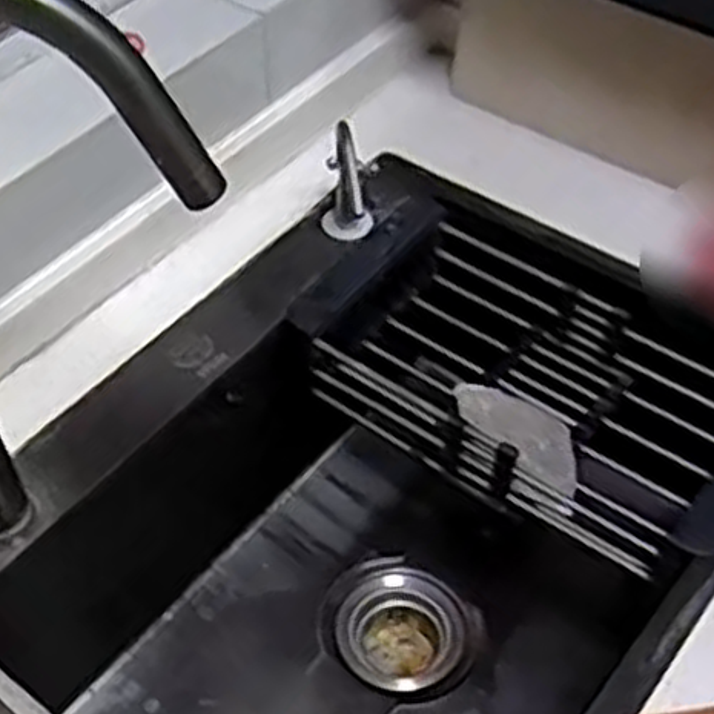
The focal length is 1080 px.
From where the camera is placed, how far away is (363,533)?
1101mm

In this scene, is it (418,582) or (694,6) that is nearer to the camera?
(694,6)

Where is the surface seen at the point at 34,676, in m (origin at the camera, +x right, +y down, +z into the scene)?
(-0.249, 0.247, 0.808)

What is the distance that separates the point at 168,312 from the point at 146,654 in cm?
27.9

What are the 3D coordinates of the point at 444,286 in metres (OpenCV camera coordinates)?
(0.077, -0.062, 0.971)

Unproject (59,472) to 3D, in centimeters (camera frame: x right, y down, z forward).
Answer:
(-21.3, 8.2, 75.5)

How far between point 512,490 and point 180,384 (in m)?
0.261

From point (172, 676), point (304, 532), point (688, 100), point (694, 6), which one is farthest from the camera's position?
point (304, 532)

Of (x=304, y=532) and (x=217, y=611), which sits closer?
(x=217, y=611)

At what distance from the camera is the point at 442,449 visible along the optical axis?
83.3 centimetres

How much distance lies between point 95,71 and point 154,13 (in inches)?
19.23

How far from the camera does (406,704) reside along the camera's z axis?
844 mm

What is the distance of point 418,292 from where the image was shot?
96.6 cm

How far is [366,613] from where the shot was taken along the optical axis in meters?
0.904

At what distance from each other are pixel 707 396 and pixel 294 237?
357mm

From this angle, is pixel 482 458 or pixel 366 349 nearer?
pixel 482 458

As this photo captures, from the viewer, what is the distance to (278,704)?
851 mm

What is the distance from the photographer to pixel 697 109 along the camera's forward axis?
3.089 ft

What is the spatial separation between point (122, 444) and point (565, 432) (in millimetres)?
353

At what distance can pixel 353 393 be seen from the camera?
85.9 cm

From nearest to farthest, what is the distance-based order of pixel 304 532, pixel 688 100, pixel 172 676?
pixel 172 676
pixel 688 100
pixel 304 532

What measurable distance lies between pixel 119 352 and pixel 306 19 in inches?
13.03

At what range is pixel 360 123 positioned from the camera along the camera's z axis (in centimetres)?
98.2
